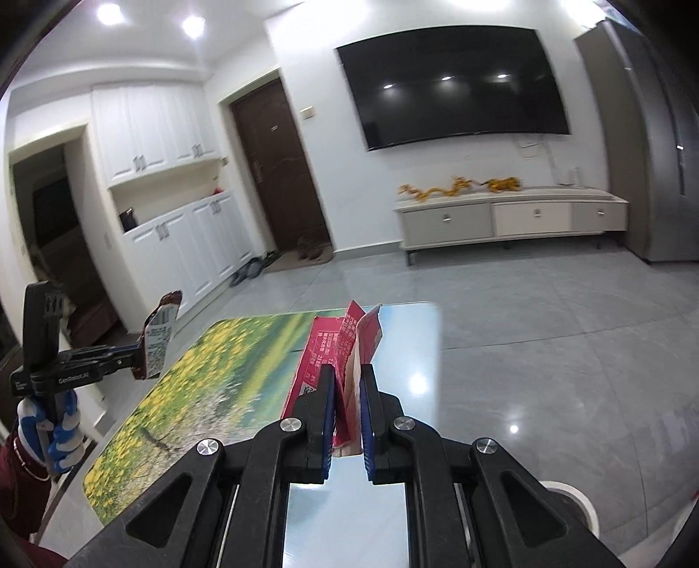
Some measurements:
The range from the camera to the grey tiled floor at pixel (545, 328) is 36.4 in.
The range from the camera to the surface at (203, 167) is 95.3 in.
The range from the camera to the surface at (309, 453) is 2.8 in.
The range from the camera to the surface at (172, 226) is 75.2 in.
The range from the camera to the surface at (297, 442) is 2.9 in.
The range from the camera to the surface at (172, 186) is 81.4 in.
